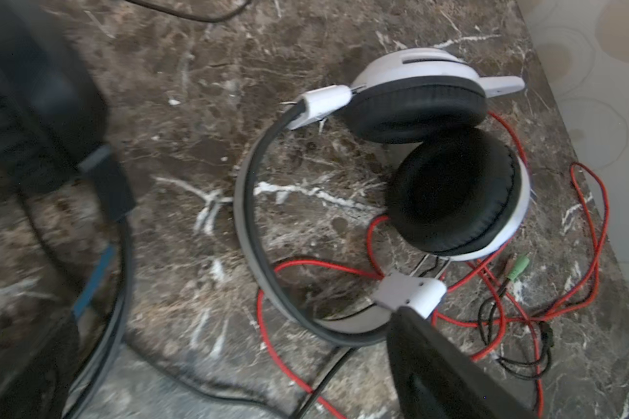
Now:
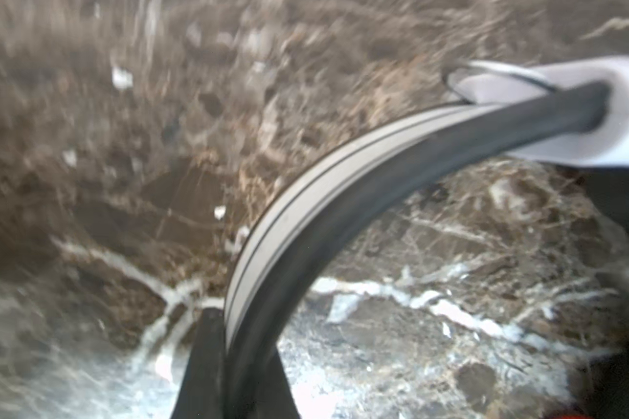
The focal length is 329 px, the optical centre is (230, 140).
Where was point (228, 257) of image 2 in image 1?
[231, 178]
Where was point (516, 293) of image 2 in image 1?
[349, 186]
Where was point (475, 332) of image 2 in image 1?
[336, 204]
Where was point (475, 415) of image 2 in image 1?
[341, 240]
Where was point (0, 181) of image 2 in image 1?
[124, 150]
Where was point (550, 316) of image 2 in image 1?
[363, 195]
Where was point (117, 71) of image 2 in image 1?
[172, 99]
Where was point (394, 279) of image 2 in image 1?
[300, 183]
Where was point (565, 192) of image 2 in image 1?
[361, 143]
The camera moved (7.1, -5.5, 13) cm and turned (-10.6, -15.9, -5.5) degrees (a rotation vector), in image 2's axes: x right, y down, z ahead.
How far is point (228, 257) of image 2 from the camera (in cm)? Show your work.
Same point in image 1: (231, 178)
Lens distortion: small, but non-square pixels can throw off triangulation
Estimated depth ≈ 11.7 cm
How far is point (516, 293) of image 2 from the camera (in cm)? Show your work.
Same point in image 1: (349, 186)
Lens distortion: small, but non-square pixels can throw off triangulation
Estimated depth ≈ 12.7 cm
